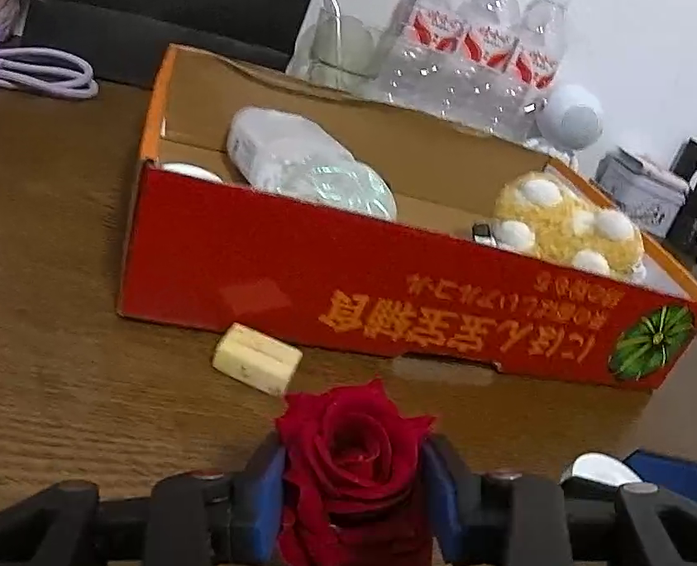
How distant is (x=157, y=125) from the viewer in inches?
9.78

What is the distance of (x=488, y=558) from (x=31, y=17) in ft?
1.808

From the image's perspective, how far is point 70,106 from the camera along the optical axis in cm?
42.6

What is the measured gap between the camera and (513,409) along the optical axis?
28.8 centimetres

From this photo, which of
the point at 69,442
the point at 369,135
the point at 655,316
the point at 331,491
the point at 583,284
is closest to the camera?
the point at 331,491

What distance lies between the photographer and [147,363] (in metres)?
0.230

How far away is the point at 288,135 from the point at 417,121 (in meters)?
0.121

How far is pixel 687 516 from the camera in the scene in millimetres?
81

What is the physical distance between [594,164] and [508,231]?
474 mm

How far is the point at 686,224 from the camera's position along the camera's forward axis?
0.721m

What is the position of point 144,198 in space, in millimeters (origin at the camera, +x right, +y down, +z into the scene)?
(-75, -31, 216)

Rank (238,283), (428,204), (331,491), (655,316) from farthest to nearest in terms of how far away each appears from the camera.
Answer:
(428,204) → (655,316) → (238,283) → (331,491)

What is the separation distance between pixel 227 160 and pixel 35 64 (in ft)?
0.687

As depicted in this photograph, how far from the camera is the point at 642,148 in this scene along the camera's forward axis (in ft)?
2.487

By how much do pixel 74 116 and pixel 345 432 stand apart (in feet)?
1.221

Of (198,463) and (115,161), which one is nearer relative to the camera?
(198,463)

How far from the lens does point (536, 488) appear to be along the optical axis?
9.4 cm

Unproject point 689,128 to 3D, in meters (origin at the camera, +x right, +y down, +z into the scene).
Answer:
(0.470, -0.217, 0.746)

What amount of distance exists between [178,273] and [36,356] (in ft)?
0.213

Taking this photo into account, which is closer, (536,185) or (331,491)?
(331,491)

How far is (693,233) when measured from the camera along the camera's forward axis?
0.715m

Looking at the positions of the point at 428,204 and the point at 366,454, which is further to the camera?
the point at 428,204

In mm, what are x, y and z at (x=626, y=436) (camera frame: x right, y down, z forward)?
(148, 82, 300)
